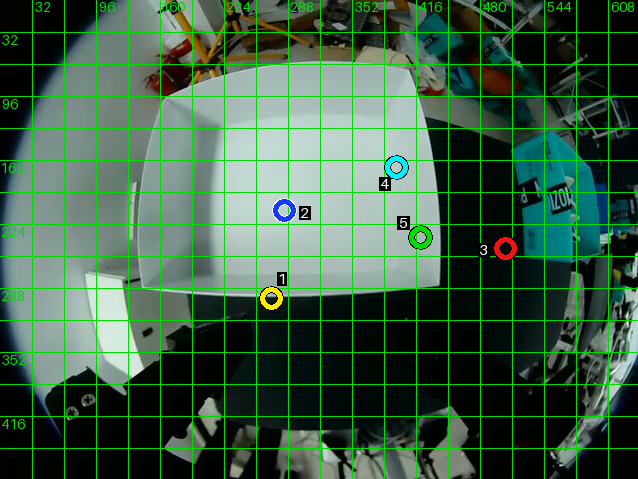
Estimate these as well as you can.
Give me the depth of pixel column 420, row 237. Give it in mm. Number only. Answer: 251
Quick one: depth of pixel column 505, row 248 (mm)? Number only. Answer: 350
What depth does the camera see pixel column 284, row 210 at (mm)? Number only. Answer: 342
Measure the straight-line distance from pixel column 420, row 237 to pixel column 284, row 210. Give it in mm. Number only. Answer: 215
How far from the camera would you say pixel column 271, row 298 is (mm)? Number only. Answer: 344
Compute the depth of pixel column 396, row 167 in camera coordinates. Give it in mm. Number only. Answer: 318
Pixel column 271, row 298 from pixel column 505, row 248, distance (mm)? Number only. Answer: 512
